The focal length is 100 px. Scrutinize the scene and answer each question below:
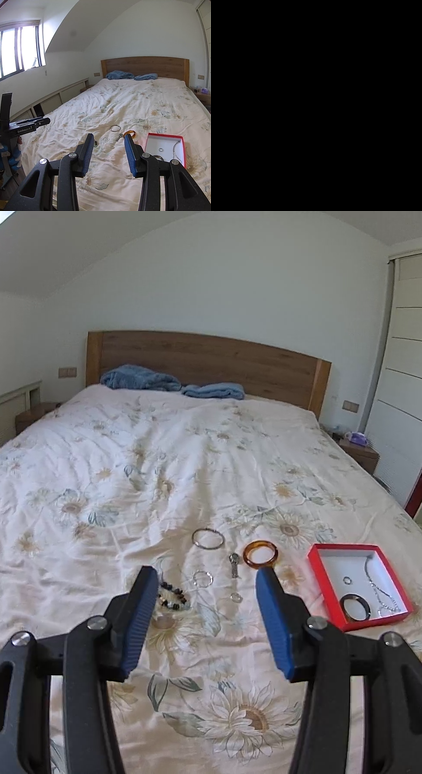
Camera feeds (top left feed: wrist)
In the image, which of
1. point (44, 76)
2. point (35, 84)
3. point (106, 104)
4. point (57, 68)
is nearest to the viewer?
point (106, 104)

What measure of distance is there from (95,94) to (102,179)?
1.132 meters

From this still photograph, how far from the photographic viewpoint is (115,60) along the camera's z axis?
196.5 cm

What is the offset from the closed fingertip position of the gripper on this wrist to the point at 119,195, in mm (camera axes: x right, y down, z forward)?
(42, 284, 123)

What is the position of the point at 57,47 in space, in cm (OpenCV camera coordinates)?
(-88.5, -106.5, 145.9)

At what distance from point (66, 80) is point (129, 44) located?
4.836 feet

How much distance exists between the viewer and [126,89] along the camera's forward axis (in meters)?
1.340

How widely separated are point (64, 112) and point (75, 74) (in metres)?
1.373

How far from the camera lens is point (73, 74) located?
203.6 centimetres

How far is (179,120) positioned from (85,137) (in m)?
0.656

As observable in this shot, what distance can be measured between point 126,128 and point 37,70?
5.166 ft

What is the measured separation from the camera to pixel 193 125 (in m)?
0.471

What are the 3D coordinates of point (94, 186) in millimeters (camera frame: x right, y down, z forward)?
(-48, 309, 292)

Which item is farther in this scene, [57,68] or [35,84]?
[57,68]

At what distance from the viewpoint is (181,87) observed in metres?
1.185

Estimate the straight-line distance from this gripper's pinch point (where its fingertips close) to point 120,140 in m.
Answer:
0.452

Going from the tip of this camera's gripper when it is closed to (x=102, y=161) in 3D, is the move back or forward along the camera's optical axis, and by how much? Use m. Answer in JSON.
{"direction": "forward", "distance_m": 0.298}

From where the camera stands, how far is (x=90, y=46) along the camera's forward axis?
6.882 feet

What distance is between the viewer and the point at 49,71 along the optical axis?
1.499 meters

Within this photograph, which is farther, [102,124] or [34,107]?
[34,107]

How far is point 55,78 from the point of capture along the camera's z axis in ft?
5.369

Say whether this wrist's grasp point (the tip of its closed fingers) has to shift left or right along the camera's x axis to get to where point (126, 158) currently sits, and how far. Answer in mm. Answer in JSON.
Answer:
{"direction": "right", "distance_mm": 95}

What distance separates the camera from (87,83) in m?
2.513

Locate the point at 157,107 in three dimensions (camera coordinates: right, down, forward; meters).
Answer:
(0.463, 0.009, 0.804)

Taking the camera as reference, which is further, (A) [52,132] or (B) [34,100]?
(B) [34,100]

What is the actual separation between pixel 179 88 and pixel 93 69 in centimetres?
192.3

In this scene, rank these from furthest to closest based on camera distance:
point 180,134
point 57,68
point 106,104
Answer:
point 57,68
point 106,104
point 180,134
